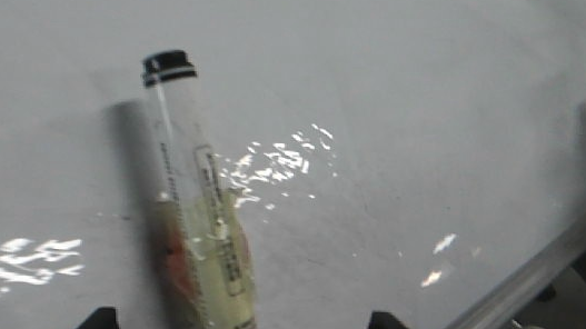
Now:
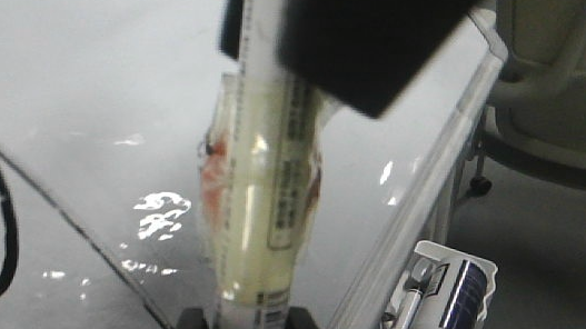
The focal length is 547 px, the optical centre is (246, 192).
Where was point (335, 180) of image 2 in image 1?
[505, 219]
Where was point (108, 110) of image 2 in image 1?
[378, 84]
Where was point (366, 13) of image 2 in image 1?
moved
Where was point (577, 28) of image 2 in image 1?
out of view
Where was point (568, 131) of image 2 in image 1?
out of view
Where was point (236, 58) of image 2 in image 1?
moved
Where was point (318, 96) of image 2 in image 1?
moved
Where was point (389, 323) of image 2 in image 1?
out of view
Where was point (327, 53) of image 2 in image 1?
moved
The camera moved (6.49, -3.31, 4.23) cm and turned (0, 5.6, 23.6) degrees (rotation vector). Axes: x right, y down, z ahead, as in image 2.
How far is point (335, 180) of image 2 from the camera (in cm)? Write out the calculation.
Match in image 1: (505, 219)
Lens distortion: small
Without the rotation = (505, 219) rotated by (0, -5.6, -23.6) degrees = (433, 127)
Parallax in x = 433 - 335 = 98 px
Pixels from centre = 433 - 246 = 187 px
Depth = (focal length * move right - pixels from centre * move ahead) / parallax = (547 * 6.49 - 187 * 4.23) / 98 = (3550.03 - 791.01) / 98 = 2759.02 / 98 = 28.2 cm
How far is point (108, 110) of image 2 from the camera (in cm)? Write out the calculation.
Match in image 1: (378, 84)
Lens distortion: small
Without the rotation = (378, 84) rotated by (0, -5.6, -23.6) degrees = (271, 53)
Parallax in x = 271 - 108 = 163 px
Pixels from centre = 271 - 246 = 25 px
Depth = (focal length * move right - pixels from centre * move ahead) / parallax = (547 * 6.49 - 25 * 4.23) / 163 = (3550.03 - 105.75) / 163 = 3444.28 / 163 = 21.1 cm
